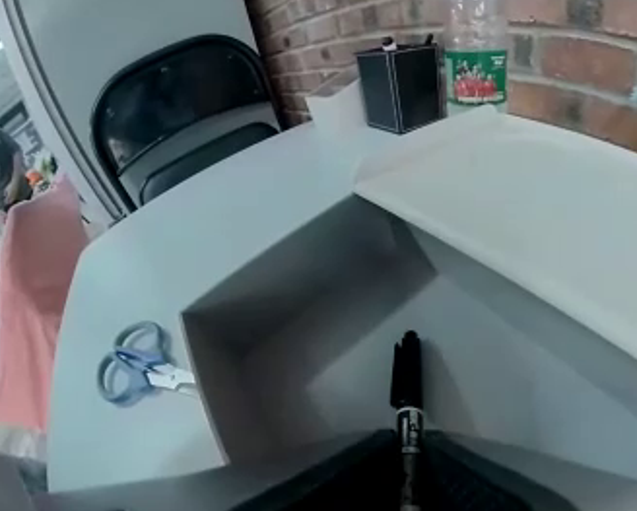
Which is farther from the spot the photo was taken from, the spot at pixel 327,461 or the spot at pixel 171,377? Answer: The spot at pixel 171,377
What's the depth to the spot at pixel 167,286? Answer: 0.29 metres
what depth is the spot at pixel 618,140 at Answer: 0.20 metres
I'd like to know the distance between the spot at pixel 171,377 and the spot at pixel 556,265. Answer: 0.24 metres
